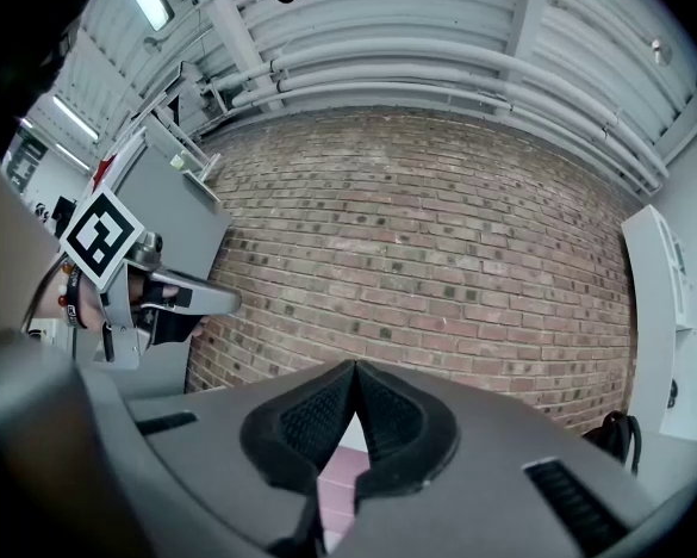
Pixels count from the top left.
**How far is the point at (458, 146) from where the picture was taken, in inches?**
28.5 in.

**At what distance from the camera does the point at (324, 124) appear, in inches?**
Around 37.7 in.

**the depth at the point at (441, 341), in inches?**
Maybe 21.3 in.

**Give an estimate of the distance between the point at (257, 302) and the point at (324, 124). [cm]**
116.5 cm or so.

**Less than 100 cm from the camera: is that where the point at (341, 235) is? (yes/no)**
yes

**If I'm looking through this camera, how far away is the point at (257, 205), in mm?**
Approximately 850 mm.

